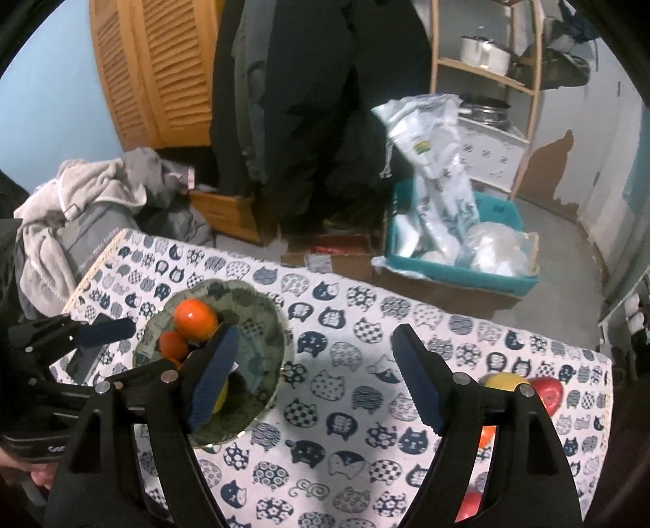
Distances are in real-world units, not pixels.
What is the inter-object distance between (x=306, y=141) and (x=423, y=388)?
482 millimetres

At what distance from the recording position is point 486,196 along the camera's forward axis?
531 mm

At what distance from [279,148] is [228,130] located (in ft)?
0.571

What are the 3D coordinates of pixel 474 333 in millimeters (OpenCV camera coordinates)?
(227, 100, 292)

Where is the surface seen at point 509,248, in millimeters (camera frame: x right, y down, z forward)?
(409, -30, 408)

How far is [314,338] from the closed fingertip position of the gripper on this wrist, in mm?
195

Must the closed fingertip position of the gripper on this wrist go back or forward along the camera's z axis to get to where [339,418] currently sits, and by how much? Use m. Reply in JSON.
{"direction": "forward", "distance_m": 0.121}

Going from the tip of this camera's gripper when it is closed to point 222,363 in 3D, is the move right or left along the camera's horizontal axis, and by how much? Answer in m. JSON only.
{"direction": "left", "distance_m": 0.037}

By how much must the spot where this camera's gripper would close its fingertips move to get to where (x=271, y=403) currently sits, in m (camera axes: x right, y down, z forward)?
(-0.053, 0.131, 0.135)

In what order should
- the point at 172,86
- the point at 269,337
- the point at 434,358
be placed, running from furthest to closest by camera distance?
the point at 172,86 → the point at 269,337 → the point at 434,358

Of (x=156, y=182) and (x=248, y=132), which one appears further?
(x=156, y=182)

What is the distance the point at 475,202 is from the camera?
1.784 feet

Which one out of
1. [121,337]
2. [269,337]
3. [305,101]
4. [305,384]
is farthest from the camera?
[305,101]

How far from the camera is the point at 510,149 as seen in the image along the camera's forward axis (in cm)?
44.0

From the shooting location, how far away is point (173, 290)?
0.410m

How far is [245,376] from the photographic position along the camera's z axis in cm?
30.1

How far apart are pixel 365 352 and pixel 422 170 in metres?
0.332

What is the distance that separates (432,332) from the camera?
0.309 metres

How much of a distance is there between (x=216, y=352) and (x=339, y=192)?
0.560 m

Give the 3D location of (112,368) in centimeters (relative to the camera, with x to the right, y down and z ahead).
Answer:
(-34.6, 18.2, 29.7)

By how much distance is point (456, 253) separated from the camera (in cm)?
46.1

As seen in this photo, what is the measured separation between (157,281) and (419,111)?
0.597 m

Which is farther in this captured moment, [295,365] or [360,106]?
[360,106]

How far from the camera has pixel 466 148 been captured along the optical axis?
505 millimetres

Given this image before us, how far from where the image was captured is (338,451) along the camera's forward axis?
0.225 m

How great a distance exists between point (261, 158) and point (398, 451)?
58.7 cm

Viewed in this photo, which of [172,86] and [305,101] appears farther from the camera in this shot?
[172,86]
